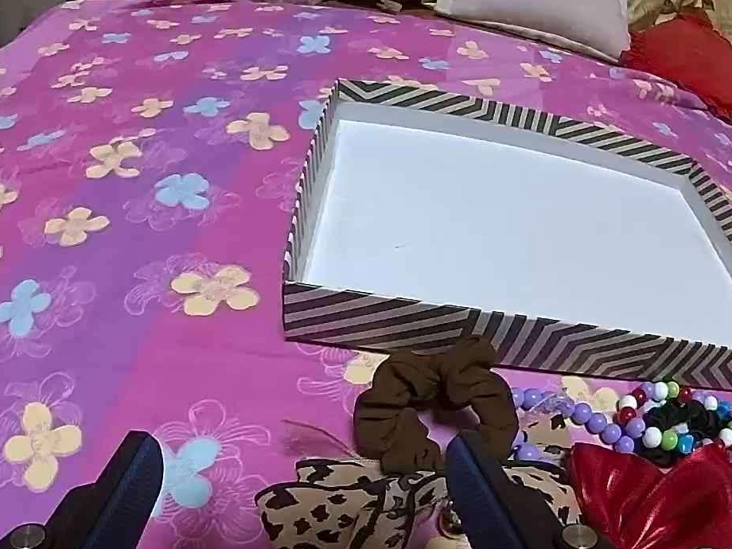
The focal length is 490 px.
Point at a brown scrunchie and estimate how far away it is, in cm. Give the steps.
Location: (455, 378)
Edge pixels: (353, 420), (512, 394)
Size in pixels = sqrt((512 - 353)**2 + (420 - 394)**2) = 161 px
True size ~ 5.9 cm
Depth = focal length * true size / size in pixels = 490 * 5.9 / 161 = 18.0 cm
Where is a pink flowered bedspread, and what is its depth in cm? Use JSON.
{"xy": [53, 266], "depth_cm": 25.9}
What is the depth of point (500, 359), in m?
0.21
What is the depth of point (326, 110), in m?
0.30
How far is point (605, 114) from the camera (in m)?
0.43
